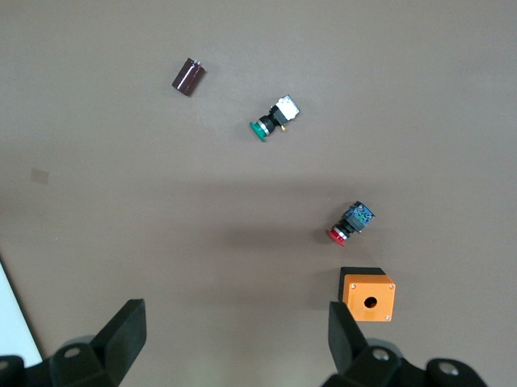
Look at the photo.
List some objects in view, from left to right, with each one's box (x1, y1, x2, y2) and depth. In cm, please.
- dark brown cylinder: [172, 58, 205, 96], 48.5 cm
- orange box with hole: [338, 267, 396, 322], 52.5 cm

